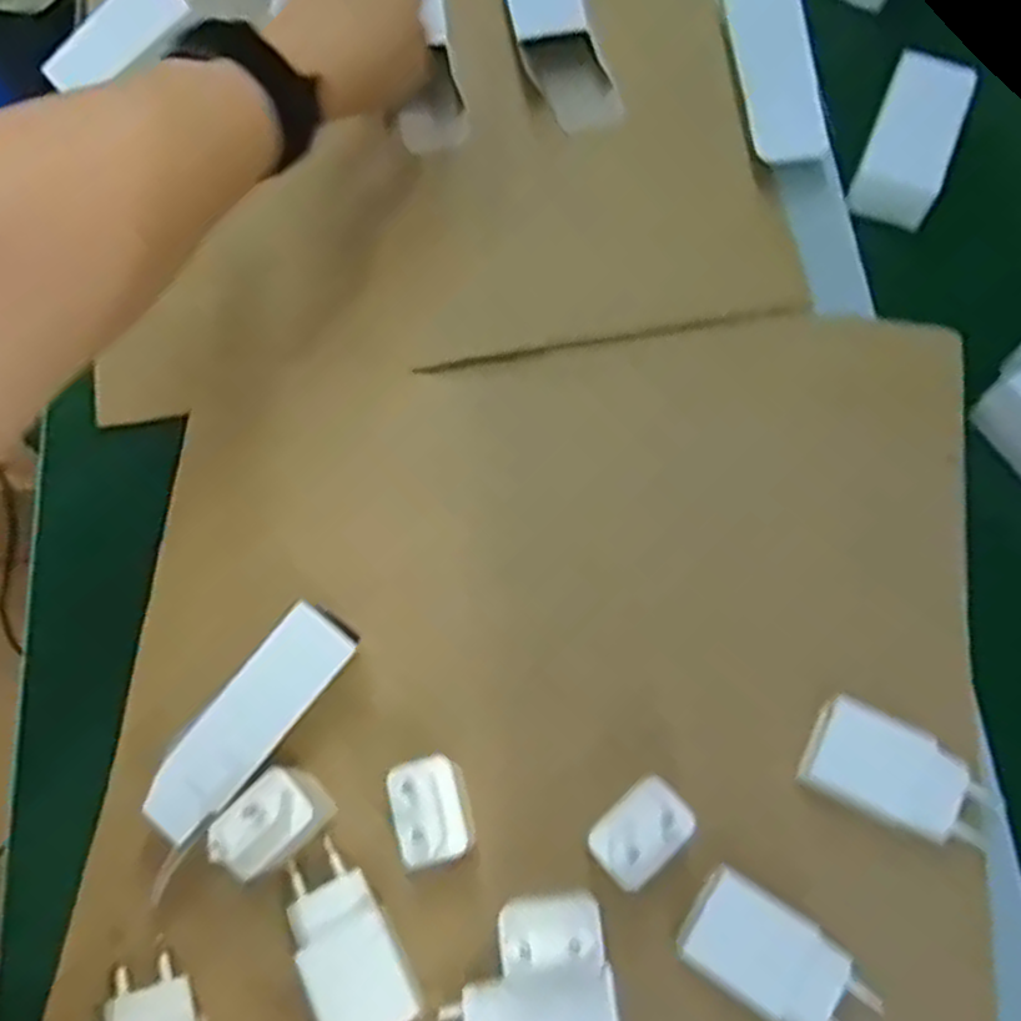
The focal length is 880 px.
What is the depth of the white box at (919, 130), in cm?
50.0
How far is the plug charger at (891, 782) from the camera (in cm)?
37.4
